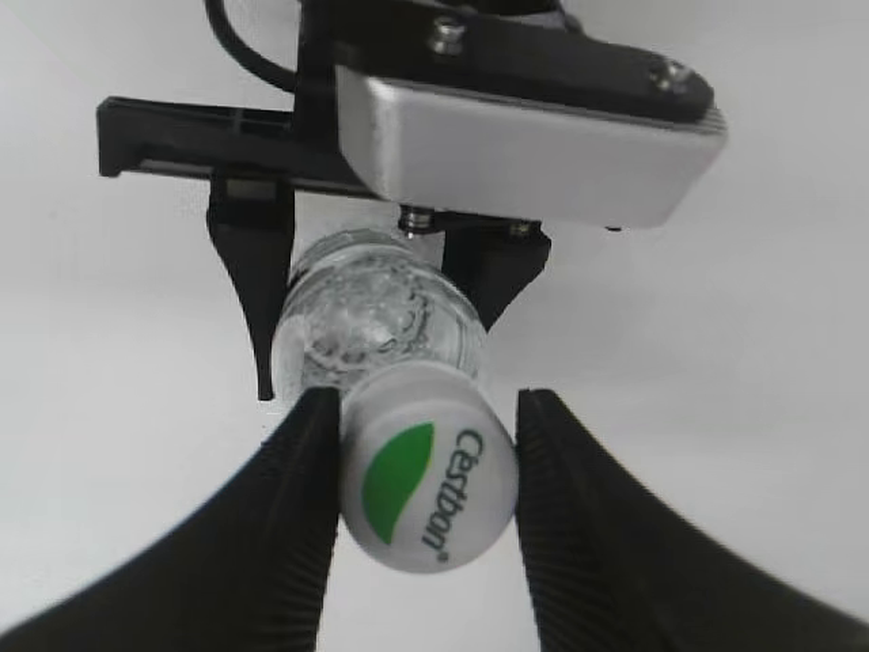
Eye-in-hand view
Distance from the claw tips to the cap at column 424, row 473 is estimated at 1.7 cm.
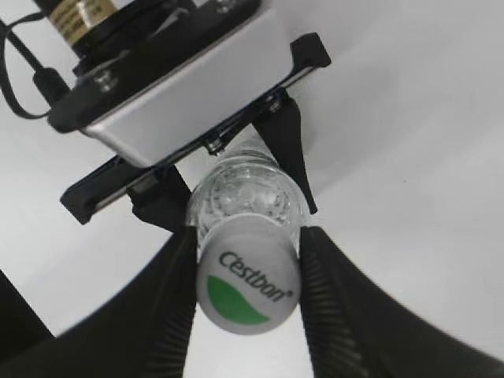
Distance from the claw tips to the white cap at column 248, row 287 is estimated at 1.7 cm.
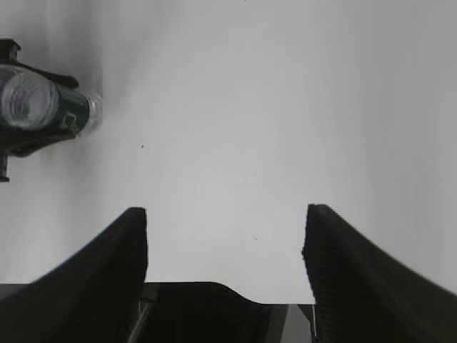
Distance from the claw tips to the bottle at column 31, row 99 is estimated at 28.3 cm.
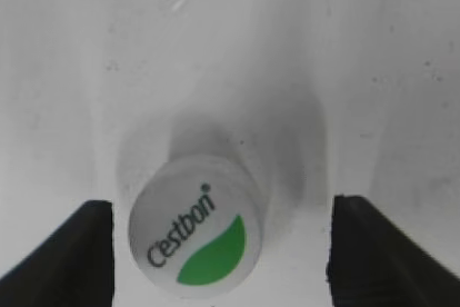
Distance from the claw tips to the cap is estimated at 0.7 cm.
